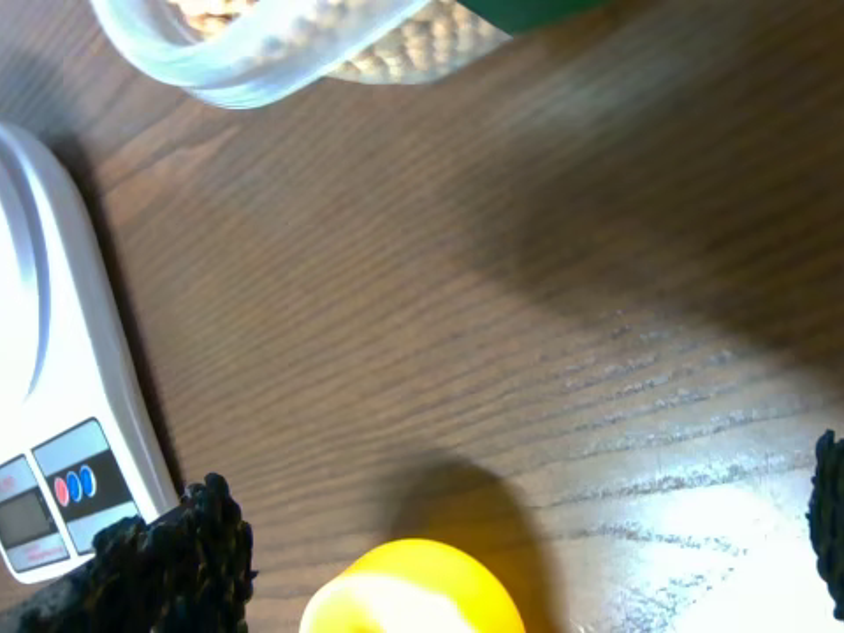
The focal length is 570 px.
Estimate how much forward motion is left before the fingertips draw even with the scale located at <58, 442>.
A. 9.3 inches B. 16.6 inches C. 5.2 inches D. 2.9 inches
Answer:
C
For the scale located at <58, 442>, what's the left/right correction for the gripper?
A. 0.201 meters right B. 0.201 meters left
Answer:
B
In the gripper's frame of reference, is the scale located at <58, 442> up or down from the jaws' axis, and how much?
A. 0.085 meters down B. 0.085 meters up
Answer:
A
